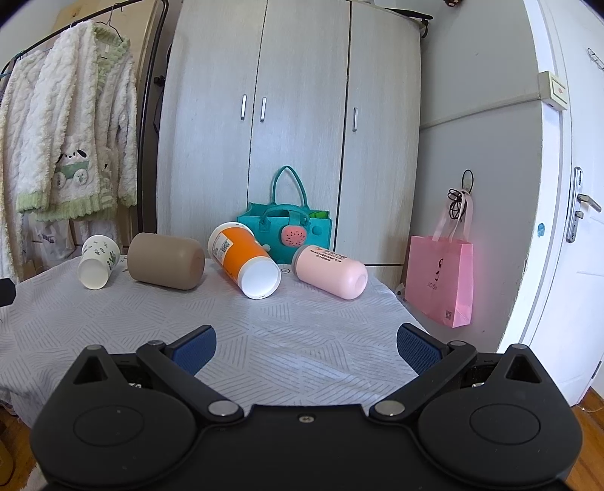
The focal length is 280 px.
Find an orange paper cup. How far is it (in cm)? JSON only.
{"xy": [233, 246], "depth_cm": 39.9}
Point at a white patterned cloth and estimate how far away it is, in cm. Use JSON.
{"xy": [296, 346], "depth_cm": 28.1}
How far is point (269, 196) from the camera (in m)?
1.01
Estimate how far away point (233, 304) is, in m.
0.36
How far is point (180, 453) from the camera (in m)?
0.04
